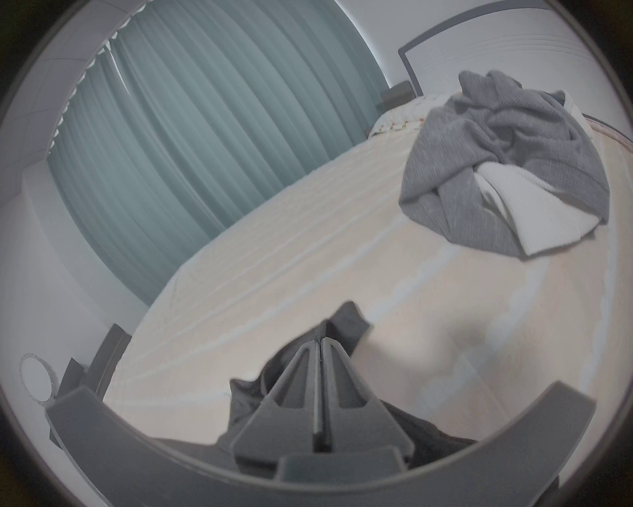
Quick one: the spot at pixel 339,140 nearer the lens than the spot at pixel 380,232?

No.

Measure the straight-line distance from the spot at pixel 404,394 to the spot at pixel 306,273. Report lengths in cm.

Approximately 17.0 centimetres.

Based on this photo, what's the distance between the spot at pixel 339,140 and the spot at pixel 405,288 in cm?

Approximately 128.5 centimetres.

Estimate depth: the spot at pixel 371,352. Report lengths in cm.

Approximately 11.1 centimetres.

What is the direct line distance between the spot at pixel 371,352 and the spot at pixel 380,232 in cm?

Approximately 14.3 centimetres.

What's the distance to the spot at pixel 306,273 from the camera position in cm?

Approximately 22.3 centimetres.

